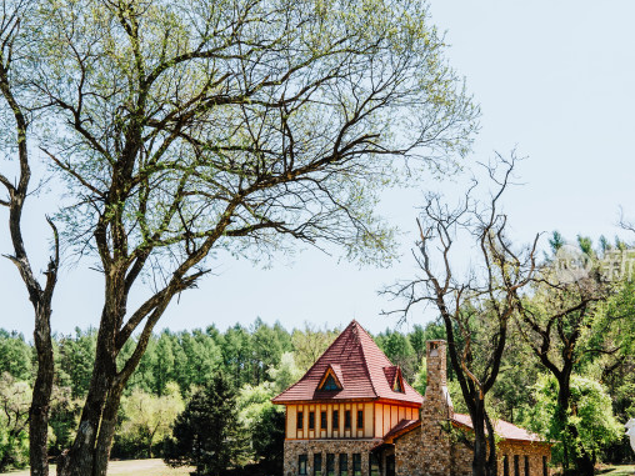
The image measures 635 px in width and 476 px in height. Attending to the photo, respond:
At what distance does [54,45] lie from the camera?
12753mm

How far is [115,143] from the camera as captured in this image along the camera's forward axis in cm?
1331

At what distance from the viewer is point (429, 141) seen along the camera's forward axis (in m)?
13.5

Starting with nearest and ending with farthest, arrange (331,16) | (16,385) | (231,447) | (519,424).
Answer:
(331,16)
(519,424)
(231,447)
(16,385)

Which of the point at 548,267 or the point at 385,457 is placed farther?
the point at 385,457

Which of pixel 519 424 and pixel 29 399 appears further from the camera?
pixel 29 399

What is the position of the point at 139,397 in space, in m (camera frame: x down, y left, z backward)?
(14.50, 16.11, -62.08)

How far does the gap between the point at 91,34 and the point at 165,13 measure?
1.66 metres

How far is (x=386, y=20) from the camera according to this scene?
12163 mm

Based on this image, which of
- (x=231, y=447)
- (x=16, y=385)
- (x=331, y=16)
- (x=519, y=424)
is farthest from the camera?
(x=16, y=385)

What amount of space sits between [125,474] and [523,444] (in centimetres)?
2937

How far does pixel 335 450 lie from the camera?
41454mm

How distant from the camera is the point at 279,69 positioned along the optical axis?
496 inches

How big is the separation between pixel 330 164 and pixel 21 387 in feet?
152

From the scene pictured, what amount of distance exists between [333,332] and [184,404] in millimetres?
16352

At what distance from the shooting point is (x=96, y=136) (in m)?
13.6

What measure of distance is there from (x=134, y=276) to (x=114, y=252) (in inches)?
23.4

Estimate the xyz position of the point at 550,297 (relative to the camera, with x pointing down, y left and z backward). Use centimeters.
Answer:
(267, -1036, -3023)

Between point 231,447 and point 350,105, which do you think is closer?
point 350,105

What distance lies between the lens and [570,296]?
91.0 feet

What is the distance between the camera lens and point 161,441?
62595 mm

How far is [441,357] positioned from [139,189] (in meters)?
23.7

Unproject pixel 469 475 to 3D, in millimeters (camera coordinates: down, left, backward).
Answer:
(11845, -7578, -33691)
